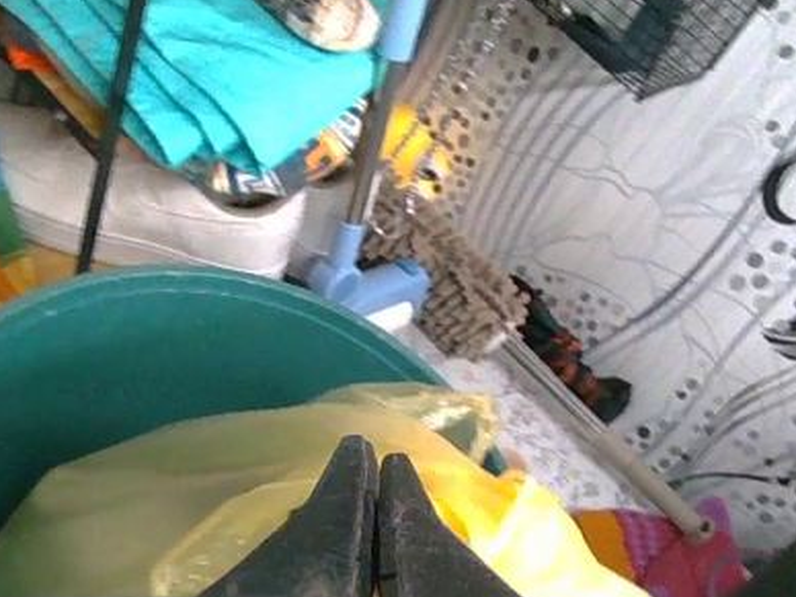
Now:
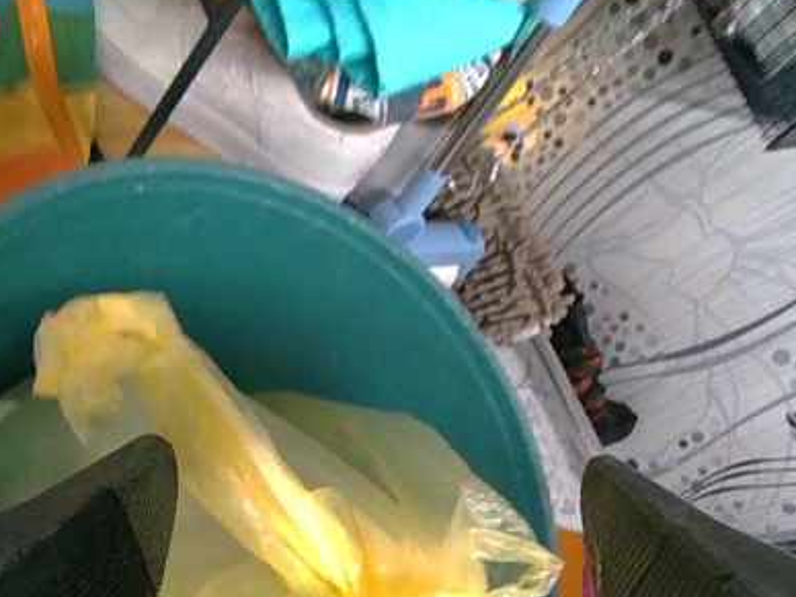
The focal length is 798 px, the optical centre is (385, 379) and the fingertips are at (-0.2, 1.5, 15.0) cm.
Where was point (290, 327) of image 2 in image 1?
[238, 395]
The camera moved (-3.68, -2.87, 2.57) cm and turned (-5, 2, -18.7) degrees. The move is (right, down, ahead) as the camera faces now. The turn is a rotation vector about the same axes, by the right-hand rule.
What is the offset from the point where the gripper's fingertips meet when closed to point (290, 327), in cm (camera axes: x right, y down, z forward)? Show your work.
In image 1: (238, 395)
Lens distortion: small
With the camera's turn undone = (238, 395) rotated by (5, -2, 18.7) degrees = (223, 273)
Shift in x = 223 - 290 = -67 px
Pixels from centre = 223 - 385 = -162 px
Depth = (focal length * move right - pixels from centre * move ahead) / shift = (798 * (-3.68) - (-162) * 2.57) / (-67) = (-2936.64 - (-416.34)) / (-67) = -2520.3 / (-67) = 37.6 cm
Right of the camera = (x - centre x) * depth / focal length = (290 - 385) * 37.6 / 798 = -4.5 cm
Down from the camera = (y - centre y) * depth / focal length = (327 - 379) * 37.6 / 798 = -2.5 cm
Offset = (right, down, depth) - fingertips = (-4.5, -2.5, 37.6) - (-0.2, 1.5, 15.0) = (-4.3, -4.0, 22.6) cm
Between the fingers? no
